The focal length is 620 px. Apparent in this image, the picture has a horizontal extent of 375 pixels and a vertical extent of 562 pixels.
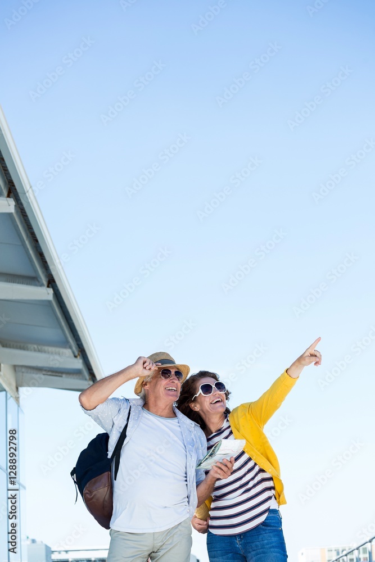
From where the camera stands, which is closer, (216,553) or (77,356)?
(216,553)

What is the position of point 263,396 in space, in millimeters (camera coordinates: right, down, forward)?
(532, 804, 4312)

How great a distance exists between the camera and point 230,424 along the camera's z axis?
4383 millimetres

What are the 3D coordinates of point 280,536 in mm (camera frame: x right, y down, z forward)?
(589, 1612, 3908)

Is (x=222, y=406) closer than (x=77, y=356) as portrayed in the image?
Yes

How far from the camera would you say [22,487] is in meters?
13.9

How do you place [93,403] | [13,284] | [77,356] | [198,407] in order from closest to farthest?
[93,403] < [198,407] < [13,284] < [77,356]

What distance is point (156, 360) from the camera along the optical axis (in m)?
4.24

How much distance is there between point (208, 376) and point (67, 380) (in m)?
9.73

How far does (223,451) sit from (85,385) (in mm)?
10653

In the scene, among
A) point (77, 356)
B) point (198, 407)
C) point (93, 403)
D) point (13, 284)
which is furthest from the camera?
point (77, 356)

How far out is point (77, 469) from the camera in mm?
3805

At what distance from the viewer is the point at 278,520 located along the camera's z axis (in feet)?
13.0

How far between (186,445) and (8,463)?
10195 mm

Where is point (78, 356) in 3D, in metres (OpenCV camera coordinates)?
(-2.17, 1.50, 12.41)

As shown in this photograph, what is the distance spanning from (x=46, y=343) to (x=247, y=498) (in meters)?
8.99

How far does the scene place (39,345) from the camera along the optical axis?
41.4 ft

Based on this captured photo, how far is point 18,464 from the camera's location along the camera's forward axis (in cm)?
1352

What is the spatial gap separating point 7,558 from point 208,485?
967cm

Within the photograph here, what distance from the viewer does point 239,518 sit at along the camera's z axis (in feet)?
13.1

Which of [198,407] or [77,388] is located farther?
[77,388]

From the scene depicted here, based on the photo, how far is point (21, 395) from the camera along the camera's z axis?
14703mm

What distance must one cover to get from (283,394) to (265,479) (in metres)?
0.57
